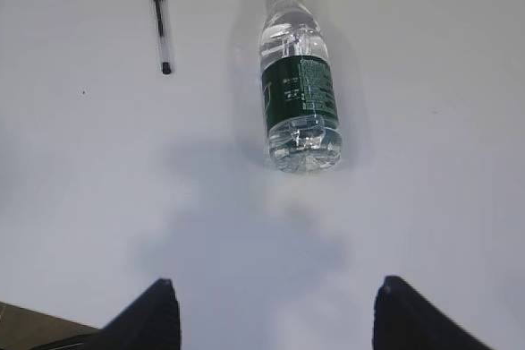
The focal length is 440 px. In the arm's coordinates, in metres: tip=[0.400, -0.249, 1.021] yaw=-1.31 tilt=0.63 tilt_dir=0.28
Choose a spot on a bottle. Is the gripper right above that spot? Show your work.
Bottle: pixel (297, 85)
Going straight down, the gripper lands at: (273, 290)
Gap right in the picture ≈ 0.020 m
Gap up in the picture ≈ 0.155 m
Picture right, in the arm's axes = (cos(yaw), sin(yaw)) = (cos(-1.31), sin(-1.31)) = (0.258, -0.966)
Picture up, in the arm's axes = (-sin(yaw), cos(yaw)) = (0.966, 0.258)
Move = gap right × picture right + gap up × picture up = 0.020 × (0.258, -0.966) + 0.155 × (0.966, 0.258) = (0.155, 0.021) m
Target = tip + move = (0.400, -0.249) + (0.155, 0.021) = (0.555, -0.228) m
Length of the move = √(0.155² + 0.021²) = 0.156 m
Lined up (within 0.02 m)? 0.156 ≥ 0.02, so no
